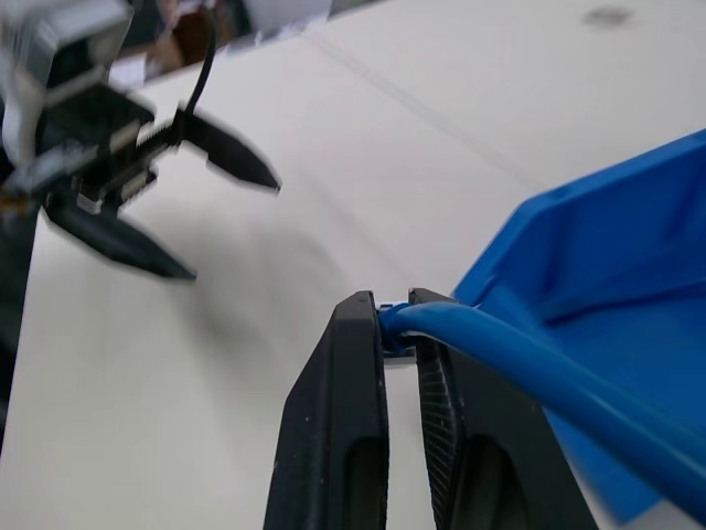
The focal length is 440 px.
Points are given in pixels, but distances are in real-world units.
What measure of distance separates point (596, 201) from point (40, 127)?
10.31 inches

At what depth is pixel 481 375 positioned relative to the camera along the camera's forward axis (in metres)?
0.066

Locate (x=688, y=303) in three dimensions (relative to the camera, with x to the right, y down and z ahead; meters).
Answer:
(0.180, 0.020, 0.228)

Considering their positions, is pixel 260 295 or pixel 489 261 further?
pixel 260 295

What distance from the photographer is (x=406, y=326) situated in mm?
76

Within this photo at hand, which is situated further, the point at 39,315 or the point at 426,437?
the point at 39,315

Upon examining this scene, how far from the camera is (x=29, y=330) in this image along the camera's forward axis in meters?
0.332

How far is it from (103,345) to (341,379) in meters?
0.300

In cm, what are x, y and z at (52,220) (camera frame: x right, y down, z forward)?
(-15.1, -2.3, 22.0)

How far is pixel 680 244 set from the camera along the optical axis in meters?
0.238

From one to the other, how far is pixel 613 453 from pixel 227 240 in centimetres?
33.8

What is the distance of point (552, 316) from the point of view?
0.227 metres

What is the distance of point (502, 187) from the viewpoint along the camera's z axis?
13.45 inches

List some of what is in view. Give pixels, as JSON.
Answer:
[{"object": "cable", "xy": [520, 359]}]

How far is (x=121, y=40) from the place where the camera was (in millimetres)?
201

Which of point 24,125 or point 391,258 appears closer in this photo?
point 24,125

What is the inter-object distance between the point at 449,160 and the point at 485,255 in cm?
19.9

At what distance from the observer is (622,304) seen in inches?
9.17
